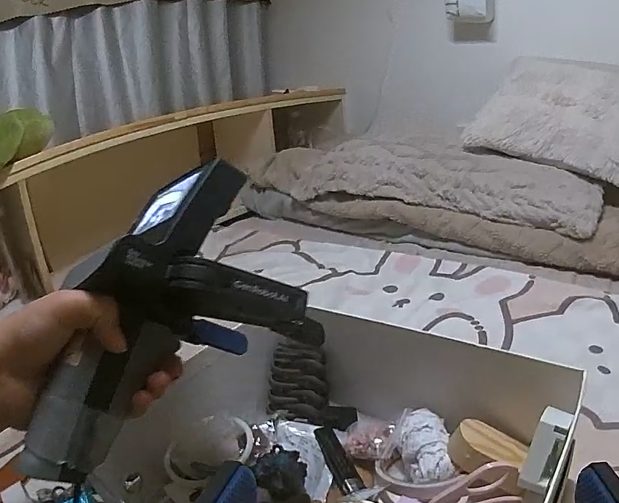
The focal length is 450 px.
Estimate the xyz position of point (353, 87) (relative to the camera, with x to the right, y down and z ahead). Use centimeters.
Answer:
(11.9, -54.8, 141.9)

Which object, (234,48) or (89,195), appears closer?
(89,195)

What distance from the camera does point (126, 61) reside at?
1.146 meters

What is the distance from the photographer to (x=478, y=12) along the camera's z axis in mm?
996

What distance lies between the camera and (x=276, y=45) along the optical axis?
155.7 cm

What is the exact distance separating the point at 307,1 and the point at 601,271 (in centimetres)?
129.8

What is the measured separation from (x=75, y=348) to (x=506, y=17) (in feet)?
4.087

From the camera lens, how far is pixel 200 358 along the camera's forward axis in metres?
0.392

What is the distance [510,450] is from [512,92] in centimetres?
87.6

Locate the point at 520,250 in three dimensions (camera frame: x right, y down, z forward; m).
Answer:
(0.381, -0.012, 0.756)

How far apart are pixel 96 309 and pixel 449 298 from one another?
54.8cm

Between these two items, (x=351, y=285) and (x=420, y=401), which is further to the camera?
(x=351, y=285)

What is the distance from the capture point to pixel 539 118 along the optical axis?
85.1 cm

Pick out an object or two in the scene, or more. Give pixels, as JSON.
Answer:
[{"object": "open white cardboard box", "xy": [559, 427]}]

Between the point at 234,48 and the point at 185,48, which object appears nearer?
the point at 185,48

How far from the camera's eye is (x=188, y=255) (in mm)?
256

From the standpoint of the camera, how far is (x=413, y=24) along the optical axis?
1.215m

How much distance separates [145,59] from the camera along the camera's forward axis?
3.913 ft
